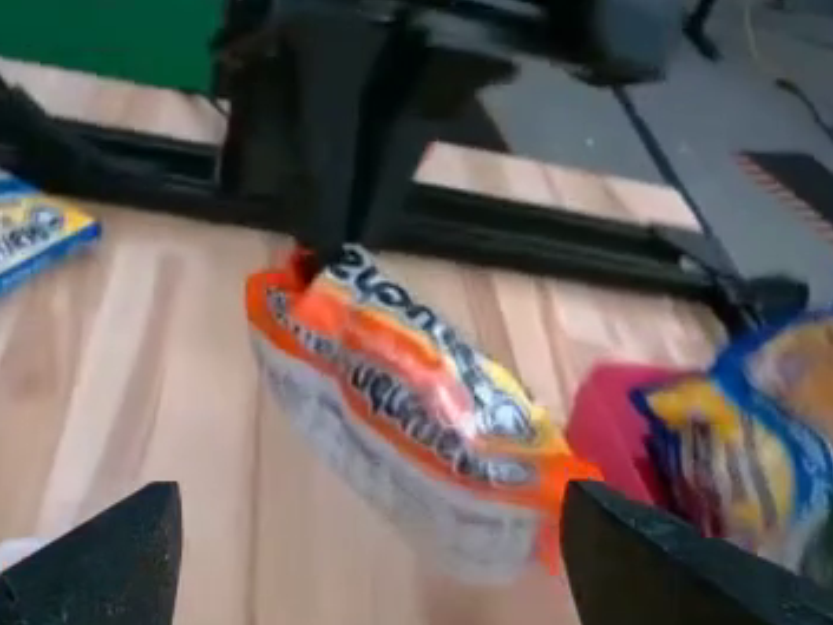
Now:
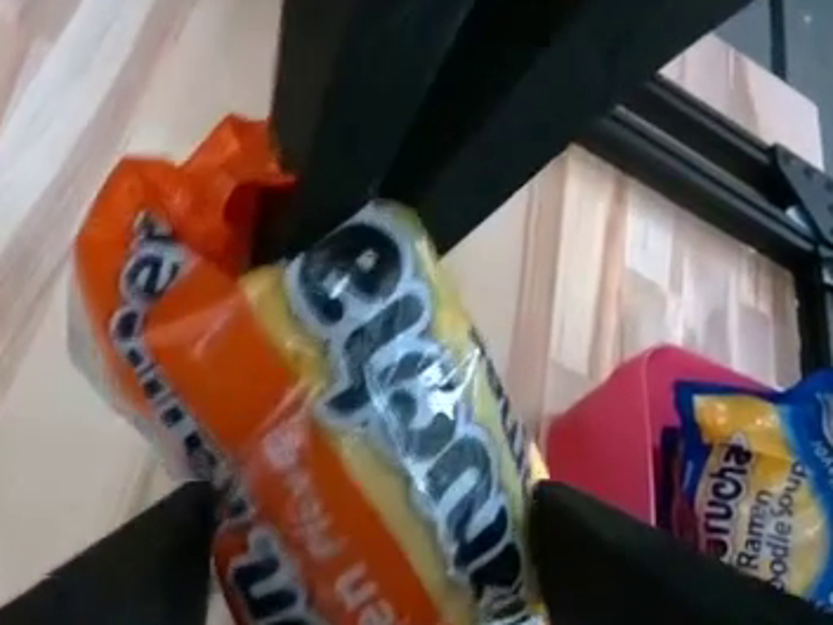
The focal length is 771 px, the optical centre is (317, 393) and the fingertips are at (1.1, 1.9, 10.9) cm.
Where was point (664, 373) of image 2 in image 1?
[613, 388]
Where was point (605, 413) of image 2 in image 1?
[582, 430]
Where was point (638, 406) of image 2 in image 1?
[606, 422]
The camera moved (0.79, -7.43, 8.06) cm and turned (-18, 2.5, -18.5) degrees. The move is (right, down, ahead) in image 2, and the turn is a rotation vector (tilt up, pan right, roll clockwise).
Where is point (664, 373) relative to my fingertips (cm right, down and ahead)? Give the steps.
Match in image 1: (613, 388)
Lens distortion: small
Corrected for the turn = (613, 388) rotated by (18, -2.5, 18.5) degrees = (610, 237)
Disparity in y = 237 - 373 = -136 px
Pixels from centre = 237 - 393 = -156 px
Depth = (focal length × move down - pixels from centre × move ahead) / disparity = (771 × (-7.43) - (-156) × 8.06) / (-136) = (-5728.53 - (-1257.36)) / (-136) = -4471.17 / (-136) = 32.9 cm
Right of the camera = (x - centre x) × depth / focal length = (664 - 317) × 32.9 / 771 = 14.8 cm
Down from the camera = (y - centre y) × depth / focal length = (373 - 393) × 32.9 / 771 = -0.9 cm
Offset = (right, down, depth) - fingertips = (14.8, -0.9, 32.9) - (1.1, 1.9, 10.9) = (13.7, -2.8, 22.0) cm
Between the fingers? no
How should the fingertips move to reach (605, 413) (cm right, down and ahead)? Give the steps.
Match in image 1: (582, 430)
Lens distortion: small
Corrected for the turn = (582, 430) rotated by (18, -2.5, 18.5) degrees = (563, 267)
Disparity in y = 267 - 413 = -146 px
Pixels from centre = 267 - 393 = -126 px
Depth = (focal length × move down - pixels from centre × move ahead) / disparity = (771 × (-7.43) - (-126) × 8.06) / (-146) = (-5728.53 - (-1015.56)) / (-146) = -4712.97 / (-146) = 32.3 cm
Right of the camera = (x - centre x) × depth / focal length = (605 - 317) × 32.3 / 771 = 12.1 cm
Down from the camera = (y - centre y) × depth / focal length = (413 - 393) × 32.3 / 771 = 0.8 cm
Offset = (right, down, depth) - fingertips = (12.1, 0.8, 32.3) - (1.1, 1.9, 10.9) = (11.0, -1.1, 21.4) cm
Between the fingers? no
